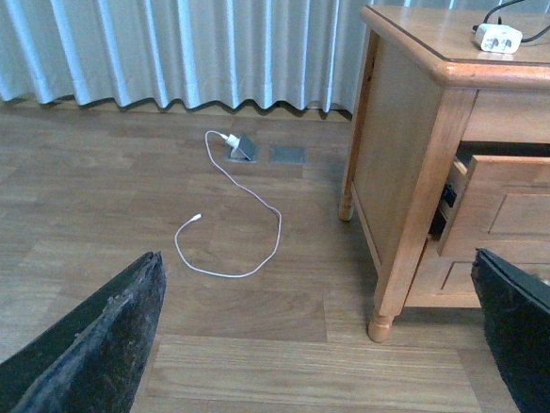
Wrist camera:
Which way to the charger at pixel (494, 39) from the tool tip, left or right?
Right.
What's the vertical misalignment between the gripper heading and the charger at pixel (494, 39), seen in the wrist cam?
10mm up.
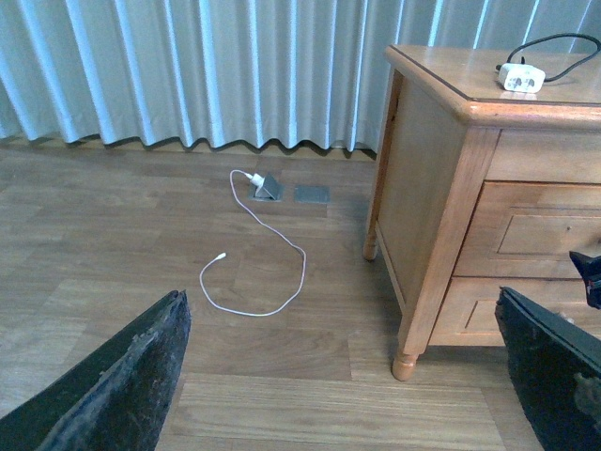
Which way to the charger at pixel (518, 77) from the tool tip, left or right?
Right.
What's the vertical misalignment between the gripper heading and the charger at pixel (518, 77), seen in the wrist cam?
11mm up.
